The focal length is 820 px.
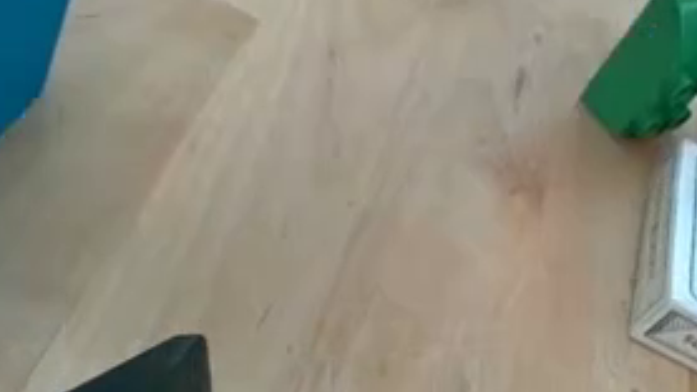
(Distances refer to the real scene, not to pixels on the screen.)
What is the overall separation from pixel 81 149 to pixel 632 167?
16.1 cm

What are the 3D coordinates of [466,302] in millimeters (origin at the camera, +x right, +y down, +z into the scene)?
(28, 26, 193)

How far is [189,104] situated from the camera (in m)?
0.205

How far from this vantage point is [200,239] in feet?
0.592

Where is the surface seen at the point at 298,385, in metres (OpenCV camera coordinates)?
(-0.010, 0.039, 0.166)

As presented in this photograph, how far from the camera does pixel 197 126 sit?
201 millimetres

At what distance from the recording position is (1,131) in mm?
178

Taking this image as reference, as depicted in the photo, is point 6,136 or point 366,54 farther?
point 366,54

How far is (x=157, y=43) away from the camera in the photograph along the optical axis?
21.5 centimetres

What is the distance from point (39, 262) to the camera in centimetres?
16.5

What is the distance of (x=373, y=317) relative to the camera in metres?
0.182

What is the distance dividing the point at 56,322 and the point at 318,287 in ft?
0.180

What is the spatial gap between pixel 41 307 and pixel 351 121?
9.5cm

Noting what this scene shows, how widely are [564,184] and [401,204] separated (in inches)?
2.19

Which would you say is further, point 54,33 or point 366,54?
point 366,54

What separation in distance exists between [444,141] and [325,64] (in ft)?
0.131

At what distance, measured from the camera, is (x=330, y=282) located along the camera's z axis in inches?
7.26

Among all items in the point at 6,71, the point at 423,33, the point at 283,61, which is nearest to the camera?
the point at 6,71

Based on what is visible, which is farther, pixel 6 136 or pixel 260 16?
pixel 260 16

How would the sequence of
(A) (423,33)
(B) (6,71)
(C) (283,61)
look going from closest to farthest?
(B) (6,71) → (C) (283,61) → (A) (423,33)

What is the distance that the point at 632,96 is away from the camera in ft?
0.813

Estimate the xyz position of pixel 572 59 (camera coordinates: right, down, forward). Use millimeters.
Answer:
(77, -47, 275)
